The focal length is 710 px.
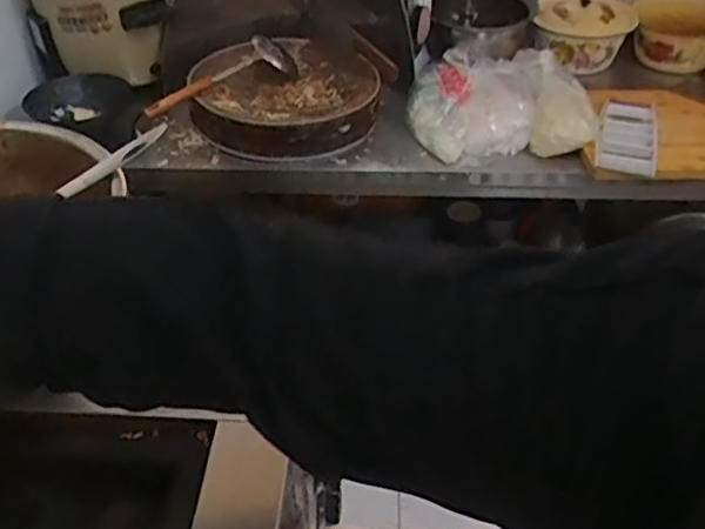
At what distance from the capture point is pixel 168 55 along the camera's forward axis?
134.4 centimetres

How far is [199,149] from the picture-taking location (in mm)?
1296

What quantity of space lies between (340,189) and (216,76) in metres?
0.34

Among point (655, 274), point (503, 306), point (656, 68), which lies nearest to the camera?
point (655, 274)

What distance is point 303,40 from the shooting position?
146.9 cm

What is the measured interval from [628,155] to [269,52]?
691 mm

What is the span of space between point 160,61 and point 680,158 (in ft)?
3.18

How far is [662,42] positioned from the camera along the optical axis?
162.1 centimetres

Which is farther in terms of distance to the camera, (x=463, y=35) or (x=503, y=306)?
(x=463, y=35)

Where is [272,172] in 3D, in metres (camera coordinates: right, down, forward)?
(-0.149, -0.171, 1.313)

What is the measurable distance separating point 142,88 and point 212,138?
23.8cm

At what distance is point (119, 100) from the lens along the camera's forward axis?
1.35 meters

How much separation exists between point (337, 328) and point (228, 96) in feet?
3.68

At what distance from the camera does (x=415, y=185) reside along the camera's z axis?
1.30 metres

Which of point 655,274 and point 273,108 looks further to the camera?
point 273,108

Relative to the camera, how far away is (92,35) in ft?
4.51

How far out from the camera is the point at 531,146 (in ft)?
4.26

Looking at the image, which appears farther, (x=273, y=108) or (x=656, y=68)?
(x=656, y=68)

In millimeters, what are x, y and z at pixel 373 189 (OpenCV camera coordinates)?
(39, -141, 1335)

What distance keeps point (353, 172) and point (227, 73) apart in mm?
333

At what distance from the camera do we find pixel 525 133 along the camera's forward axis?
1301 mm

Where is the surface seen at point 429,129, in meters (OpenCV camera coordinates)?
(0.141, -0.247, 1.302)

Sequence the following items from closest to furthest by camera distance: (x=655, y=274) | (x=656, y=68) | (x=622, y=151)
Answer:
(x=655, y=274)
(x=622, y=151)
(x=656, y=68)
